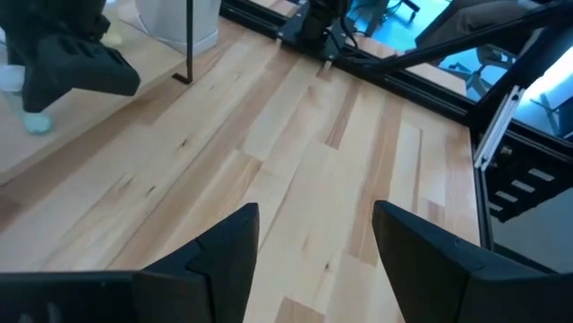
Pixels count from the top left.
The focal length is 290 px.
Could you estimate how far pixel column 486, row 100 is from the camera? Reply in plain English.
Answer:
From where the picture was taken, pixel column 486, row 100 is about 0.534 m away.
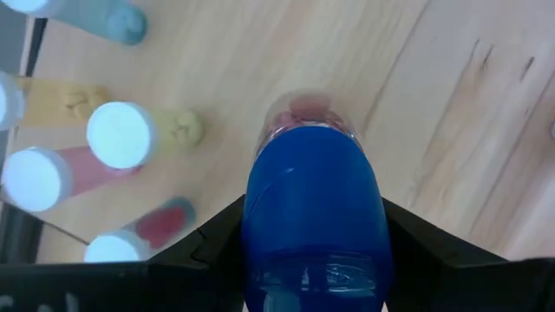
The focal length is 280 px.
Could you estimate how far pixel column 303, row 207 is from the camera? Reply in plain English.
Answer:
From where the picture was taken, pixel column 303, row 207 is about 0.072 m away.
